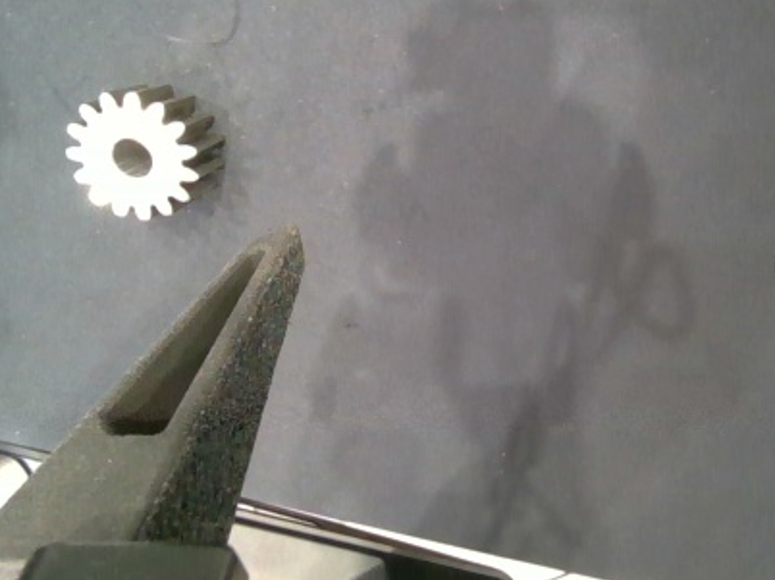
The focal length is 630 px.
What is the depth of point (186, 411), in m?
0.08
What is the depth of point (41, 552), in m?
0.06
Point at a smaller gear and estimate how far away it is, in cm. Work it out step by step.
Location: (147, 153)
Endpoints: (87, 186), (193, 112)
Size in the image = sqrt((193 - 87)**2 + (186 - 112)**2) = 129 px
Physical size ~ 5.0 cm
Distance = focal length * physical size / size in the image = 630 * 5.0 / 129 = 24.4 cm
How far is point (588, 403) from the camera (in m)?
0.32
